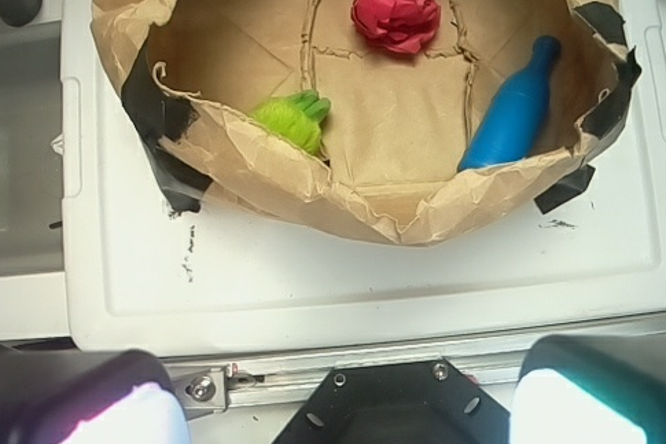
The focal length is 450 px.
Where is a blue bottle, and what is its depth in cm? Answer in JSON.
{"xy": [510, 117], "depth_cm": 26.2}
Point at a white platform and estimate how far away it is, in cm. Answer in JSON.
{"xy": [330, 294], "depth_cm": 28.6}
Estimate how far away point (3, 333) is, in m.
0.29
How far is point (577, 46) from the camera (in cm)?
27.8
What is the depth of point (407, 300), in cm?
28.5
